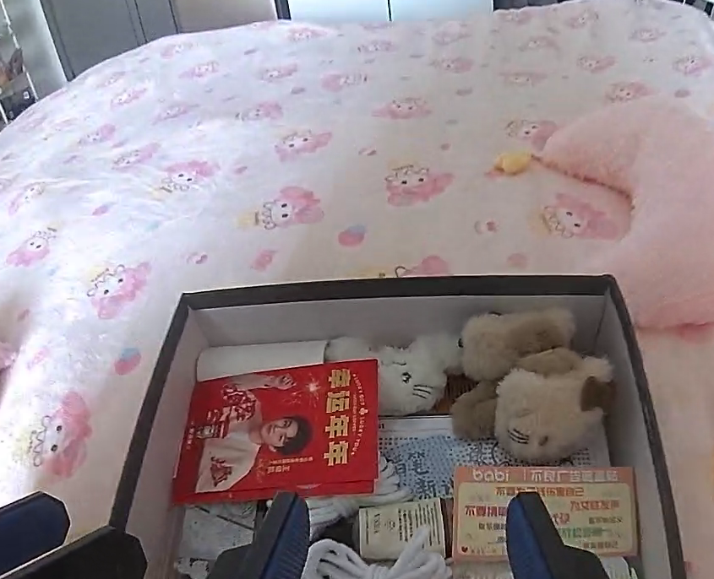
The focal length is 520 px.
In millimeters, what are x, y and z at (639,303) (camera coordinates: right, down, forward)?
(228, 5, 381)

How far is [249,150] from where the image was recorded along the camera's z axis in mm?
726

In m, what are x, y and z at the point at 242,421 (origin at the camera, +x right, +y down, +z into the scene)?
(-0.077, 0.085, 0.331)

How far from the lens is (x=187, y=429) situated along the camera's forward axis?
33.9 cm

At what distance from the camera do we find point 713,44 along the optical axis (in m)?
0.74

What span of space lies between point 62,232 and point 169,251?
21.7 cm

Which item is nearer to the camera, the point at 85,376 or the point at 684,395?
the point at 684,395

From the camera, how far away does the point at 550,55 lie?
2.893 feet

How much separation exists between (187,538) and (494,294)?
0.831ft

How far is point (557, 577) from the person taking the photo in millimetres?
75

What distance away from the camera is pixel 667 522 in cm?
20.3

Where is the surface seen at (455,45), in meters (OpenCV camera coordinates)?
(0.188, -0.511, 0.980)

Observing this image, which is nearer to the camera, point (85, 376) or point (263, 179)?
point (85, 376)

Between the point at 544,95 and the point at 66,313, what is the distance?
0.74m

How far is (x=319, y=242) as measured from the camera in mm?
544

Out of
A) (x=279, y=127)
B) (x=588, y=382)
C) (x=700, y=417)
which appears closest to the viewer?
(x=588, y=382)

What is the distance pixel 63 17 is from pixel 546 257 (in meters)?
3.08

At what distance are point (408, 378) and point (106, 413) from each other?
27.6 centimetres

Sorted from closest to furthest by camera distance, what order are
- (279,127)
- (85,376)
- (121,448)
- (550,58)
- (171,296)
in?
(121,448)
(85,376)
(171,296)
(279,127)
(550,58)

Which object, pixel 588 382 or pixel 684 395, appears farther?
pixel 684 395

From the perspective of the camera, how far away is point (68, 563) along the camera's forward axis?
9.2 cm

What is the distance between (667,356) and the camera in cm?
36.8
